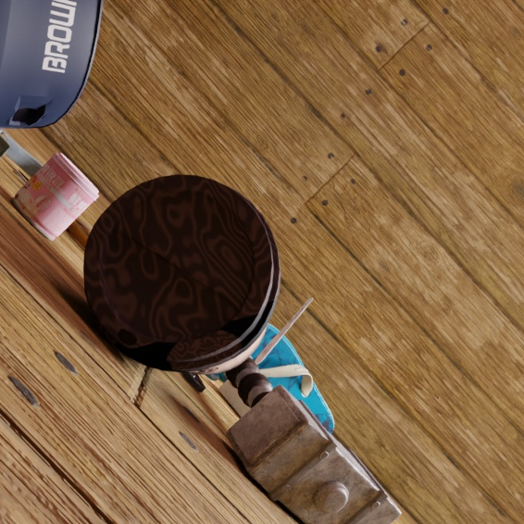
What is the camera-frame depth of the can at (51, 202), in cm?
94.6
